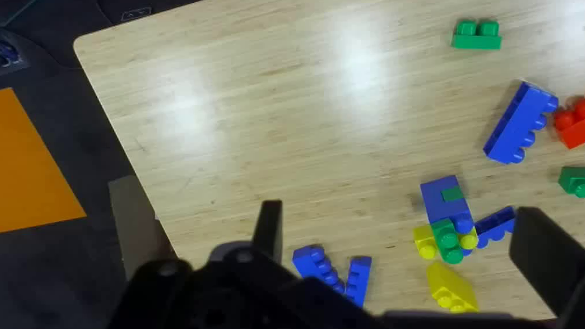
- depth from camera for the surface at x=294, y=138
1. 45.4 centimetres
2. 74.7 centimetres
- 2
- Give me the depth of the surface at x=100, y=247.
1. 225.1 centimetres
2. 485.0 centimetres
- 1
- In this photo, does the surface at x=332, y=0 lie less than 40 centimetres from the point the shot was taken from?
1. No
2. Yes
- 1
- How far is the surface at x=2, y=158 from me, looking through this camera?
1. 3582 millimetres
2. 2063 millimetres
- 2
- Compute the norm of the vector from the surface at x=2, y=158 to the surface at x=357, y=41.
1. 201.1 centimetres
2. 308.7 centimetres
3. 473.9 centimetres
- 1
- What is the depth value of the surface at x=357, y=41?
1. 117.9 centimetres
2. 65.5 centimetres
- 2
